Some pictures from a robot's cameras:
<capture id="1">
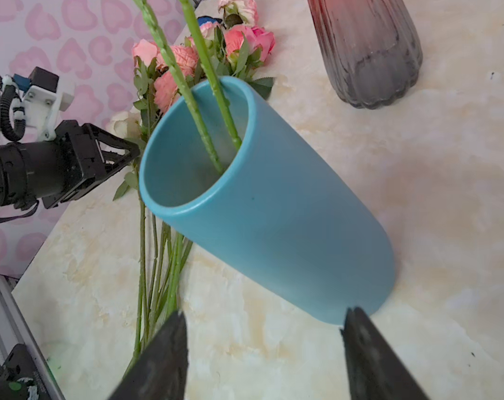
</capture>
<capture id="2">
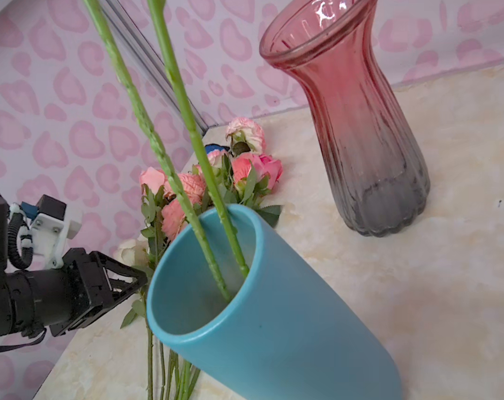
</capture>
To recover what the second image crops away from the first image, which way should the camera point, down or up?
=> down
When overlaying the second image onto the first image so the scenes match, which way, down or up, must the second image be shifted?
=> up
